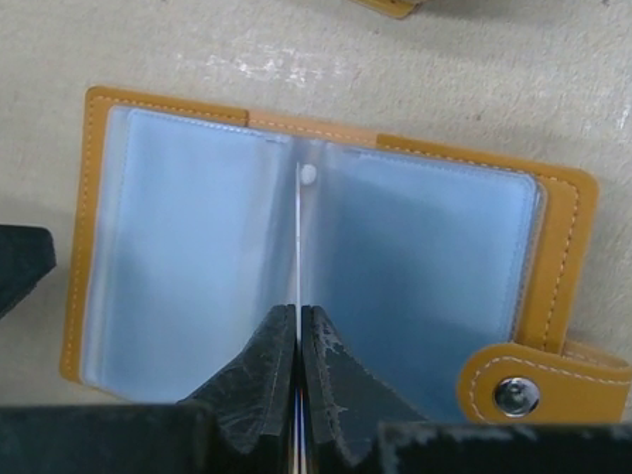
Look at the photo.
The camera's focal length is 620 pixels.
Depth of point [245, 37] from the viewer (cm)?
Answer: 18.5cm
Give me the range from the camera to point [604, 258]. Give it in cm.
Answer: 16.3cm
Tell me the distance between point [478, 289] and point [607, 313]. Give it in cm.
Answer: 4.0cm
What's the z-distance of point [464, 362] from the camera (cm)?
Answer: 15.7cm
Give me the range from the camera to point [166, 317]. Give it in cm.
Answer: 19.7cm
